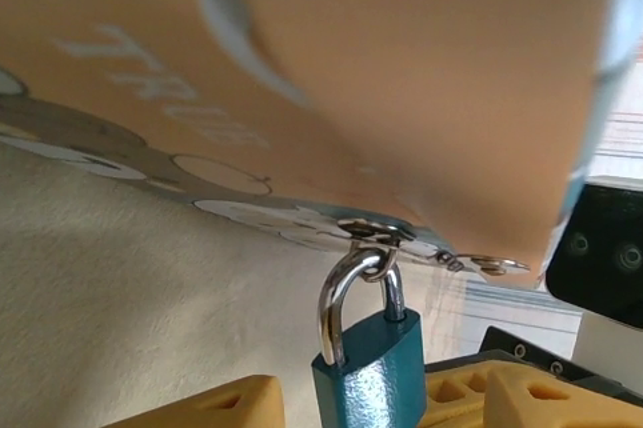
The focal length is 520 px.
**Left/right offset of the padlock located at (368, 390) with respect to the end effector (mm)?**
Left by 2 millimeters

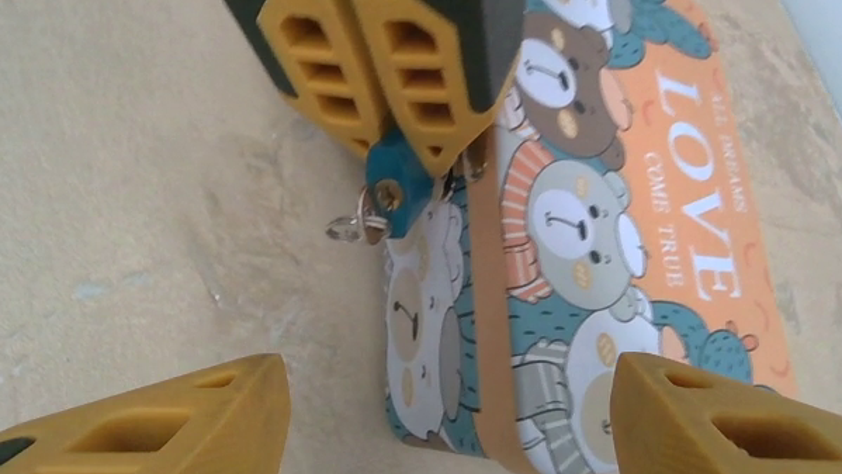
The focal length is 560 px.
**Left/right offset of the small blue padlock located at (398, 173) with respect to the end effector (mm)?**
Left by 13 millimeters

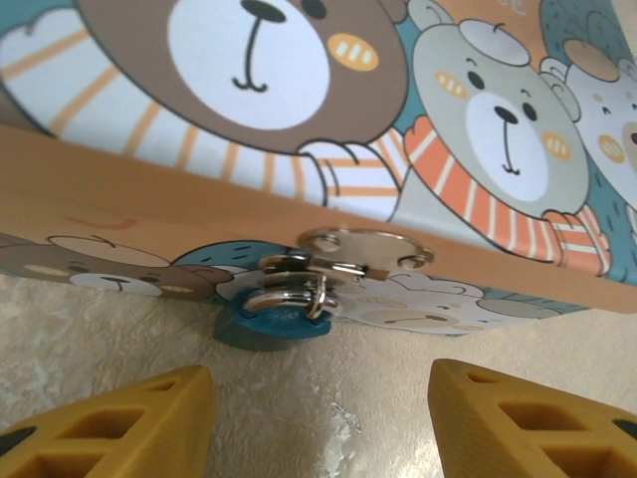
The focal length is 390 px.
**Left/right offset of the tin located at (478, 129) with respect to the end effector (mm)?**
Right by 28 millimeters

